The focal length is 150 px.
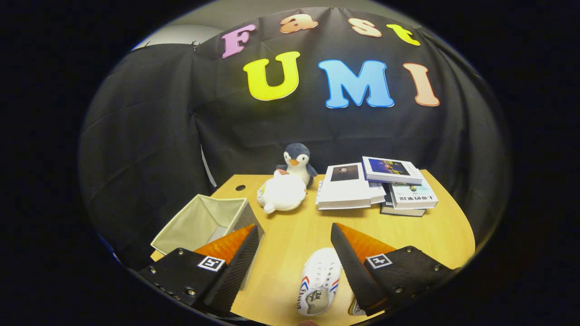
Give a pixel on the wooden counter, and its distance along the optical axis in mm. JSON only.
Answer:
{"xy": [290, 236], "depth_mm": 412}

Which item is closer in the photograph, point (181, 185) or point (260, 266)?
point (260, 266)

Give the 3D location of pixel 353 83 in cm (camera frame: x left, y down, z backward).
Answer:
(-28.6, -46.9, -55.9)

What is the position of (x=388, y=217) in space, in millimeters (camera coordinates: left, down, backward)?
(-306, 180, -390)

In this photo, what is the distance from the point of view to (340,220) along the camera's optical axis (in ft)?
1.42

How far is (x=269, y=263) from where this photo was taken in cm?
32.3

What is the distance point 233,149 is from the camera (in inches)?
36.19

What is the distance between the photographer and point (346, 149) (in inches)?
29.15

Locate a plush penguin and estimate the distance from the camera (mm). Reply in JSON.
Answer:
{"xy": [297, 164], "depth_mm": 575}

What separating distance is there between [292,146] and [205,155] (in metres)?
0.81

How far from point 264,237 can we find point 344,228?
0.38 m

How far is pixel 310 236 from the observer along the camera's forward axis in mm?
397

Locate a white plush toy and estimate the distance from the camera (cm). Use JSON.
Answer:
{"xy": [282, 193], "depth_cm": 49.1}

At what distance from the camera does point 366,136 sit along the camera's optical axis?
676 millimetres

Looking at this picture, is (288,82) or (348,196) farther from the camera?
(288,82)

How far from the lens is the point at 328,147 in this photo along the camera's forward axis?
764mm

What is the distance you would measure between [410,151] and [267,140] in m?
0.83

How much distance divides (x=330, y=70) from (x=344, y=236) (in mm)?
770

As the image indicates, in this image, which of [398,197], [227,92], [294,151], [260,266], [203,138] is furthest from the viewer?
[203,138]

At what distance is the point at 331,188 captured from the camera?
487 millimetres
